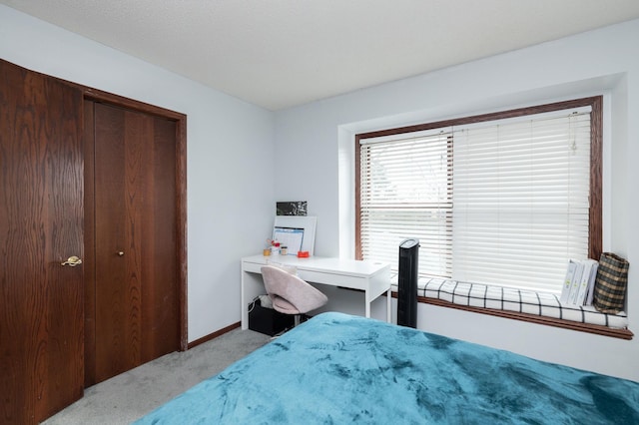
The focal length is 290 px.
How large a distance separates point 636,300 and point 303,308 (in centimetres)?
235

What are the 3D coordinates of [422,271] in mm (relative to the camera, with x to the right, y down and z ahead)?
(1083, 623, 3078)

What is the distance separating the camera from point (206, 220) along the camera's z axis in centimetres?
295

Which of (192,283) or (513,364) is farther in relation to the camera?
(192,283)

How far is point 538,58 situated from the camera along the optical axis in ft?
7.30

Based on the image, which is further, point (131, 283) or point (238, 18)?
point (131, 283)

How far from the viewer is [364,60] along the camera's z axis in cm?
244

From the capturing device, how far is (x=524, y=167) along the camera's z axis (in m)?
2.56

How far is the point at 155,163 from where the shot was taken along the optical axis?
2590mm

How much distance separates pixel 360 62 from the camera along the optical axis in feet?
8.12

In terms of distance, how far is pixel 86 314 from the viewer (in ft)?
7.12

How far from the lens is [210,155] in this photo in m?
2.98

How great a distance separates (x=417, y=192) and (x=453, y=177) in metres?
0.38

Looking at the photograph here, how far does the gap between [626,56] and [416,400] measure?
2600 mm

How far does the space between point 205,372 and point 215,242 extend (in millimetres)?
1197

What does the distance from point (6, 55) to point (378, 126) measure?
9.69 ft

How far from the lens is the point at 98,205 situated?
7.32 feet

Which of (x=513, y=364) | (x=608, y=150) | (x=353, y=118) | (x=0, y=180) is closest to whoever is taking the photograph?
(x=513, y=364)

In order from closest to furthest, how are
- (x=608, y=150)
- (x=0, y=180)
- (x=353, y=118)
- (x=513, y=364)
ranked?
(x=513, y=364), (x=0, y=180), (x=608, y=150), (x=353, y=118)

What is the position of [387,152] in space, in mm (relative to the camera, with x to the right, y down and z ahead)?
(767, -678, 3295)

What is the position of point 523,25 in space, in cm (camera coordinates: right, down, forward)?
(138, -126, 198)

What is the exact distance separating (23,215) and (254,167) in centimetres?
209

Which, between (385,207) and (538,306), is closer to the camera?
(538,306)
